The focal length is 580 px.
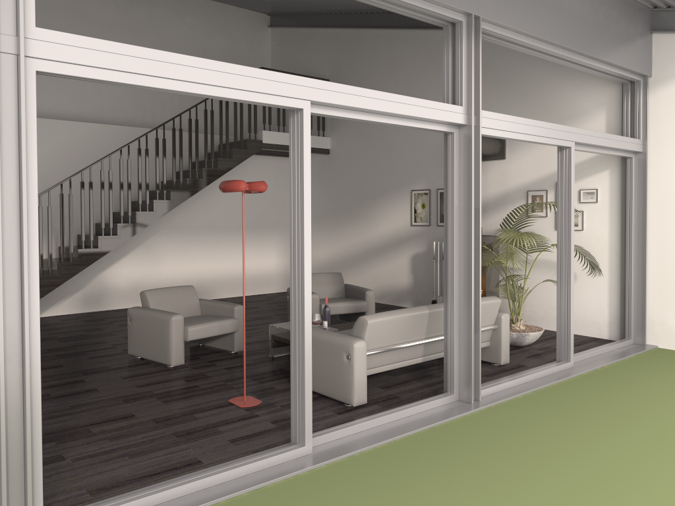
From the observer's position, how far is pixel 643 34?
6.47 meters

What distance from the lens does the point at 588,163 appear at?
721cm

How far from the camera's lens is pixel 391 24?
32.0ft

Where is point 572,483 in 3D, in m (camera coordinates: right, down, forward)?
(1.32, 1.42, 3.27)

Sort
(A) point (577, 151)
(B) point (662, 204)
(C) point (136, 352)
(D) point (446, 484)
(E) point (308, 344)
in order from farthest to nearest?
(A) point (577, 151) → (B) point (662, 204) → (C) point (136, 352) → (E) point (308, 344) → (D) point (446, 484)

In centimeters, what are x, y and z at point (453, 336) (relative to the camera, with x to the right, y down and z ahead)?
(93, 85, 466)

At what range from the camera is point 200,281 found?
34.4 ft

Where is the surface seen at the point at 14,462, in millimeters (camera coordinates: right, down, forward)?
(-1431, 1029, 2585)

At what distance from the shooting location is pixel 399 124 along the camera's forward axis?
4.22m

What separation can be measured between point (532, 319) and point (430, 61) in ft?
13.8

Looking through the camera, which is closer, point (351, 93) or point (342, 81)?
point (351, 93)

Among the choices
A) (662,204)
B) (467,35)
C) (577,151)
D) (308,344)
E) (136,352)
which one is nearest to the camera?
(308,344)

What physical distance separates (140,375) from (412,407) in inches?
107

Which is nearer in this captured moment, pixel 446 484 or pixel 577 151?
pixel 446 484

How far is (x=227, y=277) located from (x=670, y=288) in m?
7.21

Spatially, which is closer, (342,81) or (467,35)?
(467,35)

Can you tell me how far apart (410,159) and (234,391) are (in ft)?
18.2

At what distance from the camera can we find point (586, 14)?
5.66 m

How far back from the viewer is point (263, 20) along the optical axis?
12.4m

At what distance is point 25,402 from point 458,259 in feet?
10.5

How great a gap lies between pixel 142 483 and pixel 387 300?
22.8 feet

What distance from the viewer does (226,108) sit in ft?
31.8

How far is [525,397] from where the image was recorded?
483cm
